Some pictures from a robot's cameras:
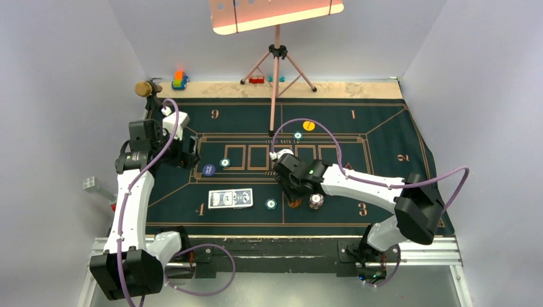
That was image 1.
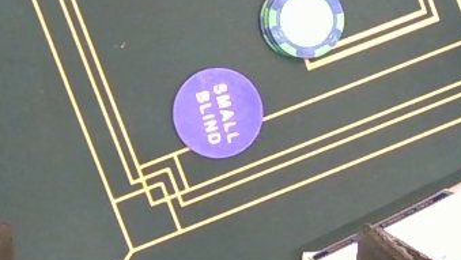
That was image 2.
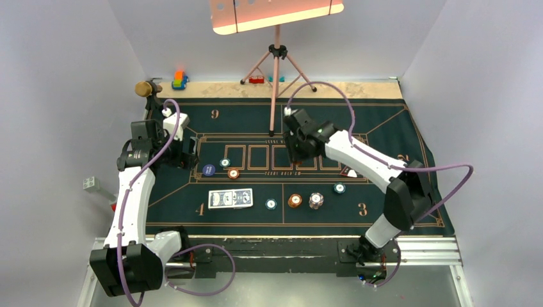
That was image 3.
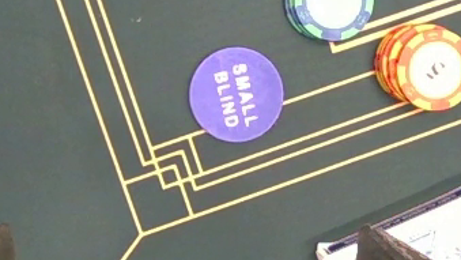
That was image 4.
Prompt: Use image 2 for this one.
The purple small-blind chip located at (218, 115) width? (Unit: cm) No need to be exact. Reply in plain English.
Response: The purple small-blind chip located at (218, 115) has a width of 5 cm.

